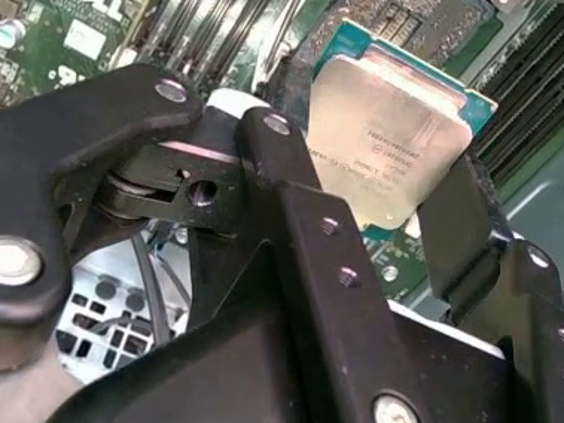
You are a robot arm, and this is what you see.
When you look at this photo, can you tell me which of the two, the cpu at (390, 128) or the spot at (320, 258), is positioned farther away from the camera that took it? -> The cpu at (390, 128).
